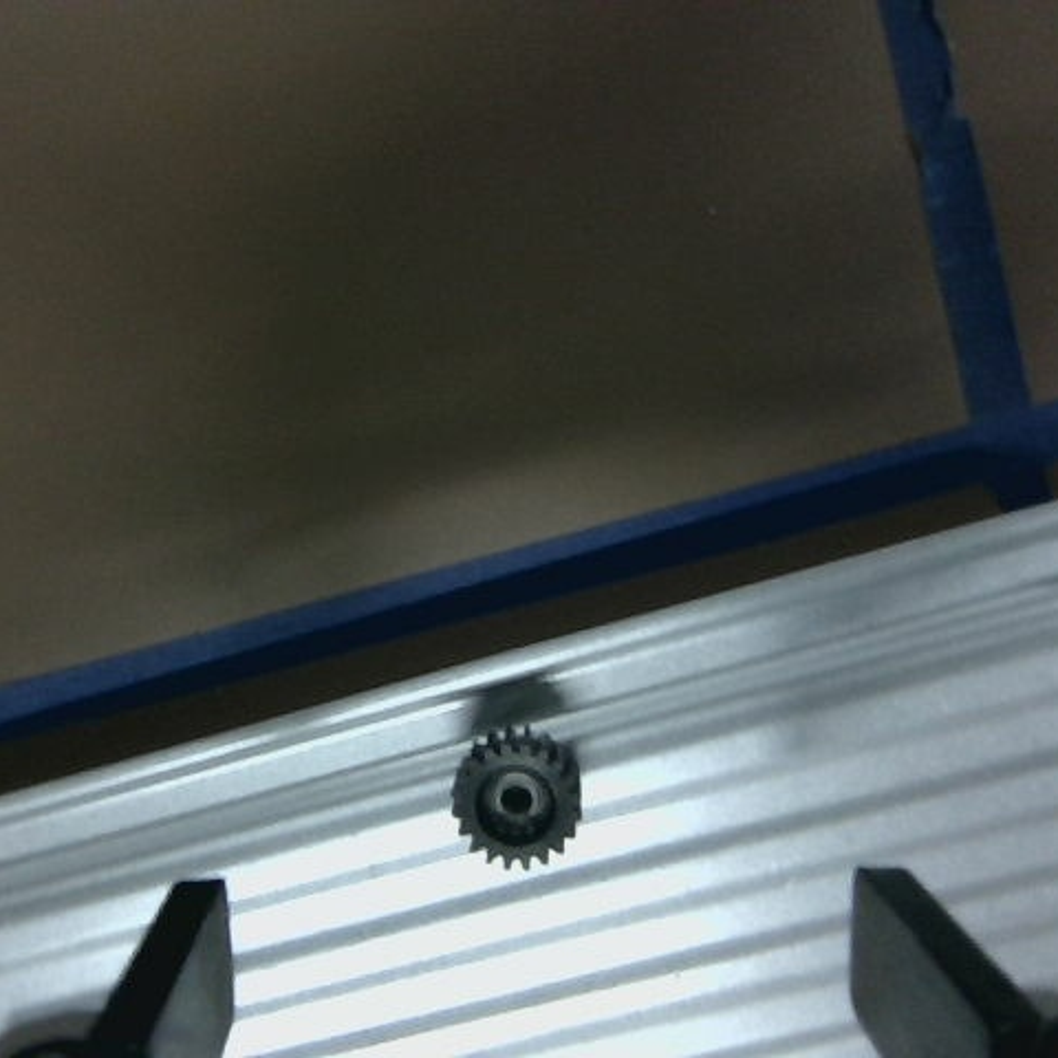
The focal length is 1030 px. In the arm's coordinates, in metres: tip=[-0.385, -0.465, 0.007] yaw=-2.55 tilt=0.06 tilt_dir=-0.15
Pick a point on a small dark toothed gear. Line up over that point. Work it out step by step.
Small dark toothed gear: pixel (516, 796)
Where the gripper would land: (533, 881)
Error right in the picture ~ -0.002 m
Error up in the picture ~ 0.013 m
Picture right, in the arm's axes = (cos(yaw), sin(yaw)) = (cos(-2.55), sin(-2.55)) = (-0.830, -0.558)
Picture up, in the arm's axes = (-sin(yaw), cos(yaw)) = (0.558, -0.830)
Move = error right * picture right + error up * picture up = -0.002 * (-0.830, -0.558) + 0.013 * (0.558, -0.830) = (0.009, -0.010) m
Goal = tip + move = (-0.385, -0.465) + (0.009, -0.010) = (-0.376, -0.475) m
Distance to move = sqrt(0.009**2 + (-0.010)**2) = 0.013 m
Lined up before moving (within 0.02 m)? 0.013 < 0.02, so yes
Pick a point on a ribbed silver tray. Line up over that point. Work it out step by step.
Ribbed silver tray: pixel (918, 708)
Where the gripper would land: (533, 881)
Error right in the picture ~ 0.065 m
Error up in the picture ~ 0.025 m
Picture right, in the arm's axes = (cos(yaw), sin(yaw)) = (cos(-2.55), sin(-2.55)) = (-0.830, -0.558)
Picture up, in the arm's axes = (-sin(yaw), cos(yaw)) = (0.558, -0.830)
Move = error right * picture right + error up * picture up = 0.065 * (-0.830, -0.558) + 0.025 * (0.558, -0.830) = (-0.040, -0.057) m
Goal = tip + move = (-0.385, -0.465) + (-0.040, -0.057) = (-0.425, -0.522) m
Distance to move = sqrt((-0.040)**2 + (-0.057)**2) = 0.070 m
Lined up before moving (within 0.02 m)? 0.070 >= 0.02, so no
